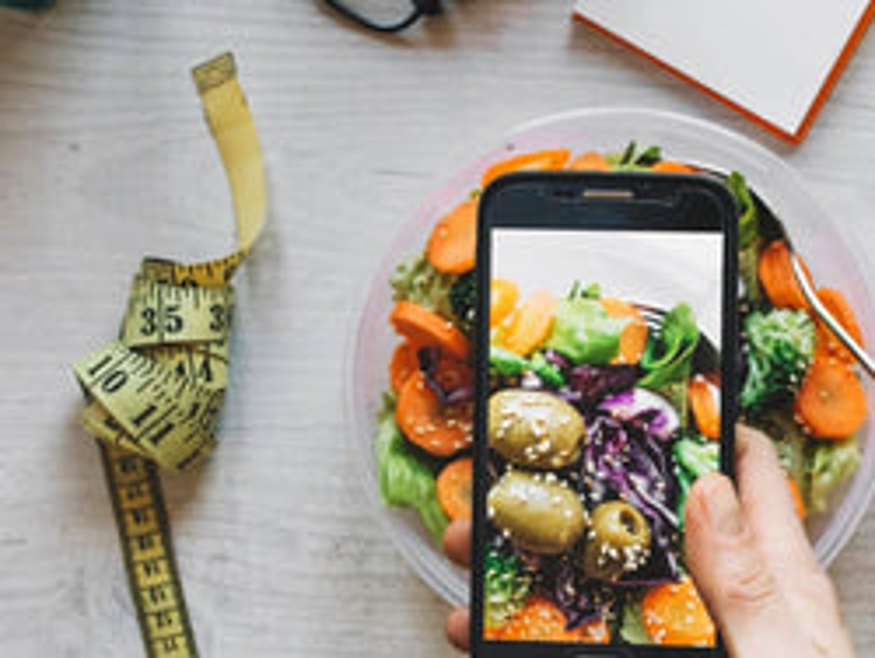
For a two-finger grasp, how wide is the plastic food container, in centimeters? Tell me briefly.

About 18.9 centimeters, judging by the image.

Wider than 40 centimeters? I mean the salad seen at 600,421. Yes or no?

No

the depth at the plastic food container, in centimeters? Tell me briefly.

The camera is 74.1 centimeters from the plastic food container.

